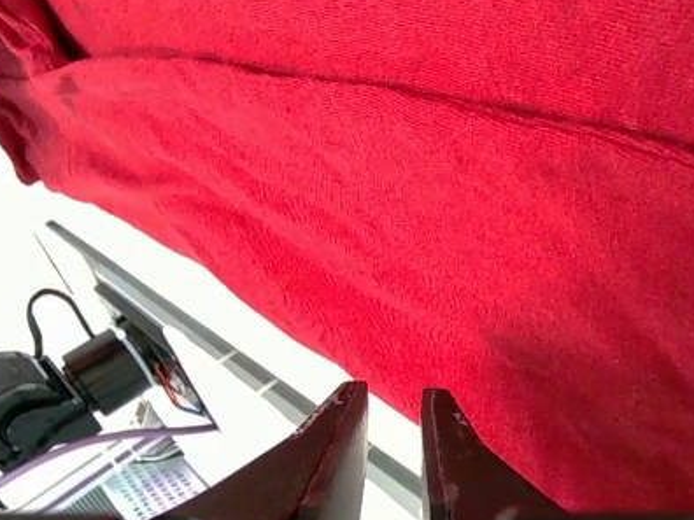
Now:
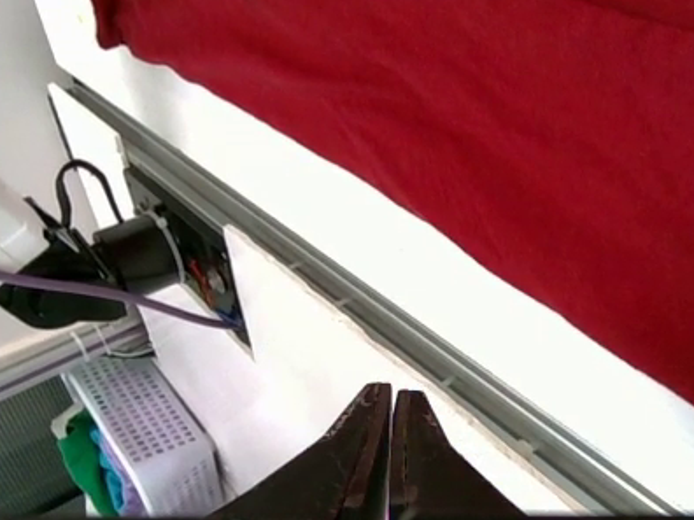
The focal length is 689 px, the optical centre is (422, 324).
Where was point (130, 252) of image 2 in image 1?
[96, 371]
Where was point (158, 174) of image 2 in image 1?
[119, 288]
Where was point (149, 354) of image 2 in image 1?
[178, 454]
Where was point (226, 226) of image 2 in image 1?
[168, 328]
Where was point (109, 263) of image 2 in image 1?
[76, 385]
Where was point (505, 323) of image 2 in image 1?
hidden
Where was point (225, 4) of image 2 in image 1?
[73, 129]
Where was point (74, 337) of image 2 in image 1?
[100, 450]
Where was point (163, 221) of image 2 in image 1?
[122, 332]
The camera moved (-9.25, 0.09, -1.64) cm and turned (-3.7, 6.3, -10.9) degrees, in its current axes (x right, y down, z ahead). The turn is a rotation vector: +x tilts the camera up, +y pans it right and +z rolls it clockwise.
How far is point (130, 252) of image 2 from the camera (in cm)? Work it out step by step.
In image 1: (96, 371)
Lens distortion: small
Corrected for the turn = (96, 371) rotated by (3.7, -6.3, 10.9) degrees = (-1, 254)
Disparity in x = -1 - 130 = -131 px
Pixels from centre = -1 - 422 = -423 px
Depth = (focal length * move right - pixels from centre * move ahead) / disparity = (689 * (-9.25) - (-423) * (-1.64)) / (-131) = (-6373.25 - 693.72) / (-131) = -7066.97 / (-131) = 53.9 cm
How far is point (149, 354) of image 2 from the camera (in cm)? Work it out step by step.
In image 1: (178, 454)
Lens distortion: small
Corrected for the turn = (178, 454) rotated by (3.7, -6.3, 10.9) degrees = (75, 356)
Disparity in x = 75 - 149 = -74 px
Pixels from centre = 75 - 422 = -347 px
Depth = (focal length * move right - pixels from centre * move ahead) / disparity = (689 * (-9.25) - (-347) * (-1.64)) / (-74) = (-6373.25 - 569.08) / (-74) = -6942.33 / (-74) = 93.8 cm
